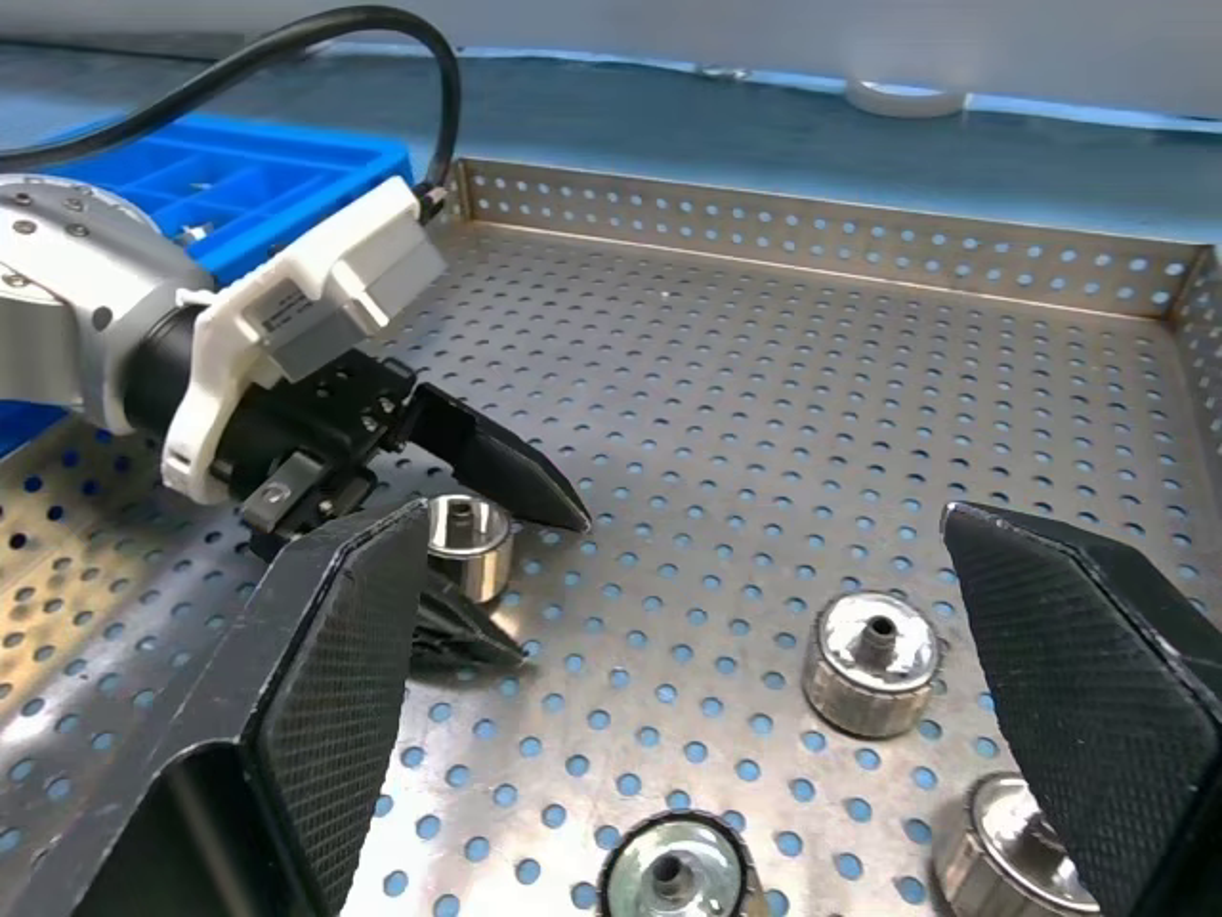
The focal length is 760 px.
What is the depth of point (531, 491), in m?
0.269
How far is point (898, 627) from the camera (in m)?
0.211
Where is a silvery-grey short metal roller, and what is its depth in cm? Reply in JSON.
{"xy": [871, 654], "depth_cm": 20.3}
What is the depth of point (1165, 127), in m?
0.510
